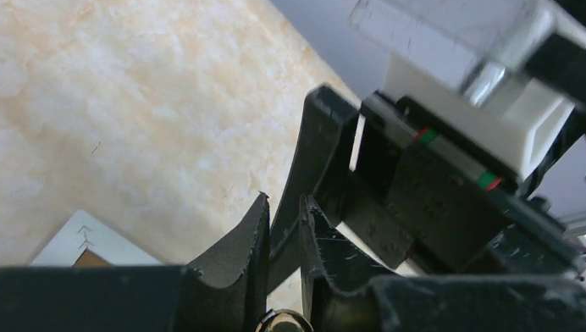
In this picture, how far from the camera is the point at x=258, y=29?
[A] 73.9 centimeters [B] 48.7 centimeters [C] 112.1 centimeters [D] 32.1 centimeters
[B]
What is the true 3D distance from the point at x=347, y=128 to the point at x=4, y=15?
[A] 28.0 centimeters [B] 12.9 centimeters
[A]
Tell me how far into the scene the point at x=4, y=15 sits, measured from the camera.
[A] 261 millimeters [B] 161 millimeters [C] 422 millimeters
[A]
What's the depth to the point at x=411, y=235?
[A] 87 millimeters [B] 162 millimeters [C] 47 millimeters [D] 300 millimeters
[B]
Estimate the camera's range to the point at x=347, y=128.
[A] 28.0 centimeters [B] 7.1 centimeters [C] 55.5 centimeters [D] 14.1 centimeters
[D]
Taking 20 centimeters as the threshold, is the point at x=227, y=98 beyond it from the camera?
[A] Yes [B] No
[A]
